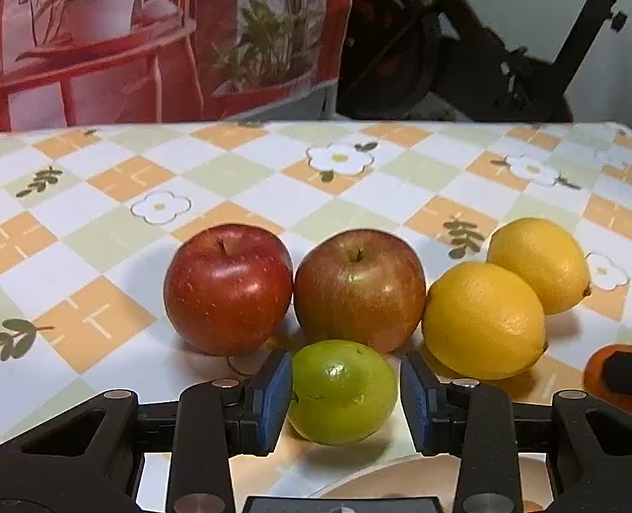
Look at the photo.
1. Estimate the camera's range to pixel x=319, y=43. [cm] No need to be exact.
120 cm
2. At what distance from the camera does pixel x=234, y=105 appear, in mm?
1093 mm
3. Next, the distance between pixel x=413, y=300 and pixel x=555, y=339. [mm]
108 mm
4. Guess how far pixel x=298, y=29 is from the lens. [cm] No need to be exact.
112 cm
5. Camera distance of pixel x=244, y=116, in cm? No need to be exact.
114 cm
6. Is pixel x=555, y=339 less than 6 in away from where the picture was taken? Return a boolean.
False
